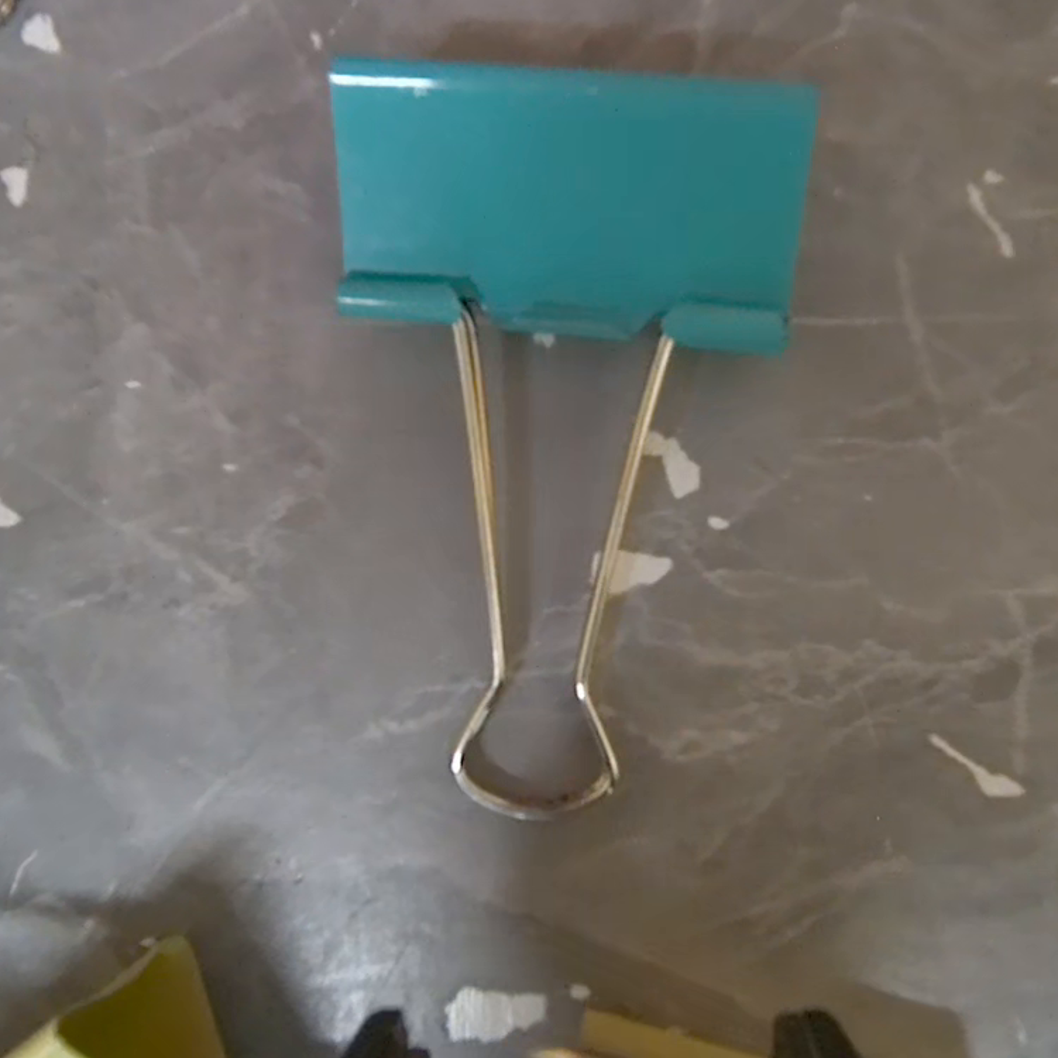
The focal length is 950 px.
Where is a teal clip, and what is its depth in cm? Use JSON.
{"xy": [557, 202], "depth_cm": 10.3}
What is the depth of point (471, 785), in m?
0.118
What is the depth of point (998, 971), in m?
0.116
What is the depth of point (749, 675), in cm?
11.7
